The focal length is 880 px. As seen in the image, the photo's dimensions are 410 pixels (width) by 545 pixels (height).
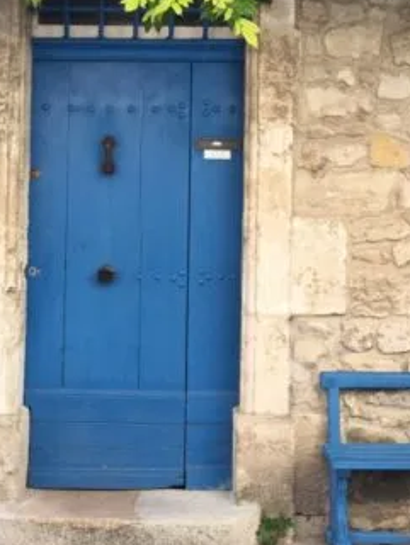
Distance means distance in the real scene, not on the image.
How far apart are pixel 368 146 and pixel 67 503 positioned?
2.13m

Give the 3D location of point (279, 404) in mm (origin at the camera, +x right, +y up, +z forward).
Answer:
(338, -592, 4032)

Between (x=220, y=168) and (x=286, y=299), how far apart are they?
0.71 meters

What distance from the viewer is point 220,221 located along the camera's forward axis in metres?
4.19

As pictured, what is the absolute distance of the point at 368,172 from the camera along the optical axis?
3988 mm

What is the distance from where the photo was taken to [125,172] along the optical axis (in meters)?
4.17

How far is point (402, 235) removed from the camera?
13.2 feet

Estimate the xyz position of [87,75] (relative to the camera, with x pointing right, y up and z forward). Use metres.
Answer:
(-0.56, 0.95, 4.13)

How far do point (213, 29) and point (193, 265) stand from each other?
1.13 m

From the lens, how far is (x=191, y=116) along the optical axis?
4.14 metres

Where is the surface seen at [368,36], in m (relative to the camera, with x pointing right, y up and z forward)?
(0.75, 1.08, 3.93)

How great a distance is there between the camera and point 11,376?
13.3 feet

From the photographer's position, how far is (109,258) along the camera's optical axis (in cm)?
421

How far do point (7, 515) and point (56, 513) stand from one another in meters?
0.21

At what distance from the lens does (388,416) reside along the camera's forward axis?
160 inches

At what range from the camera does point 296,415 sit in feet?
13.3

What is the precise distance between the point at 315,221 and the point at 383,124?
55cm

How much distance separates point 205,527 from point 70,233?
57.6 inches
